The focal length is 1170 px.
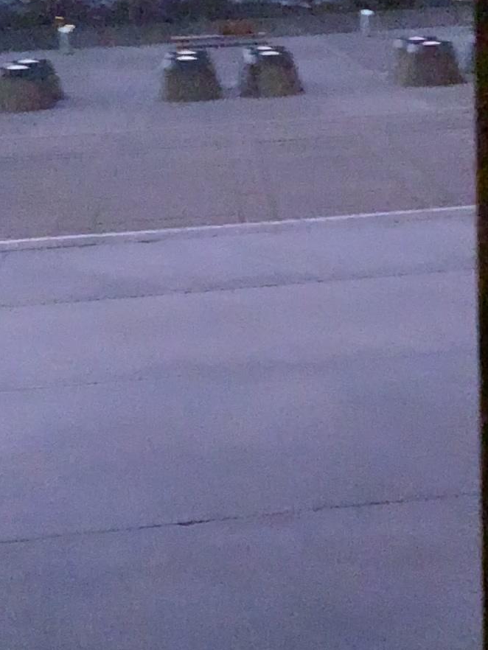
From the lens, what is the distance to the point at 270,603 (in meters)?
2.93

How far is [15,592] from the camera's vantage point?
3.12 m

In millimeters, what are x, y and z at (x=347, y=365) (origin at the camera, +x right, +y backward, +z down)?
(412, -4627, 161)

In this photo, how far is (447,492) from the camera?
136 inches

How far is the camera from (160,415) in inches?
170

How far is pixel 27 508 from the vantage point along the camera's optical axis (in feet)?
11.9

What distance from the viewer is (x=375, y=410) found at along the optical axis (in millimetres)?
4146

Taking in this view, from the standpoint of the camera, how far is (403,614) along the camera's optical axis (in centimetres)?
281

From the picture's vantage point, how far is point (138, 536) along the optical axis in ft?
11.1

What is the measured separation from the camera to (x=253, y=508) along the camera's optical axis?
3.49 m
